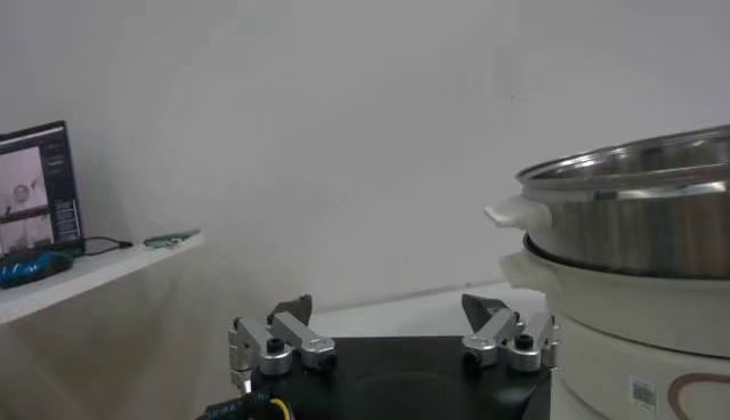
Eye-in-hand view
Given pixel x=99, y=338 and the screen at pixel x=34, y=188, return the one farther from the camera.
[A] the screen at pixel x=34, y=188 [B] pixel x=99, y=338
Answer: [B] pixel x=99, y=338
Kindly provide the distance between pixel x=418, y=296 and the screen at pixel x=34, y=188.
[A] 36 cm [B] 18 cm [C] 74 cm
Answer: [C] 74 cm
what is distance of pixel x=418, y=296 to the camera
[A] 45 cm [B] 71 cm [C] 111 cm
Answer: [B] 71 cm
Can you tell how far pixel x=266, y=98 is from the camera?
[A] 70 cm [B] 47 cm
Answer: [A] 70 cm
how far is pixel x=586, y=182 from pixel x=99, y=338 in real life
[A] 150 cm [B] 98 cm
Answer: [B] 98 cm
